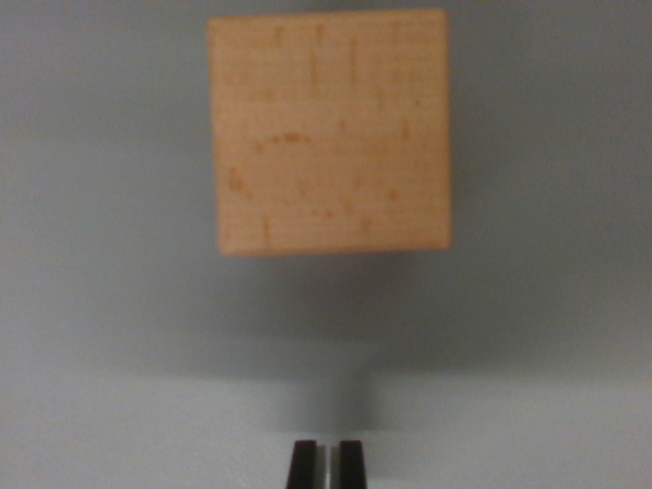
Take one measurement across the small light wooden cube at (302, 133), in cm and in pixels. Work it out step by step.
Real span ~ 4.4 cm
Edges: (212, 137), (449, 128)
Apparent span = sqrt((449 - 212)**2 + (137 - 128)**2) = 237 px
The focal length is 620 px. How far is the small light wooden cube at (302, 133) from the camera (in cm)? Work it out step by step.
Depth = focal length * real span / apparent span = 620 * 4.4 / 237 = 11.5 cm
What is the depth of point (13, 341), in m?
0.16
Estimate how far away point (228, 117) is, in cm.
11.5
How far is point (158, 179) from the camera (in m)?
0.16
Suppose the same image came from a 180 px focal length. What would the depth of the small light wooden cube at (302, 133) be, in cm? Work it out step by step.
Depth = focal length * real span / apparent span = 180 * 4.4 / 237 = 3.3 cm
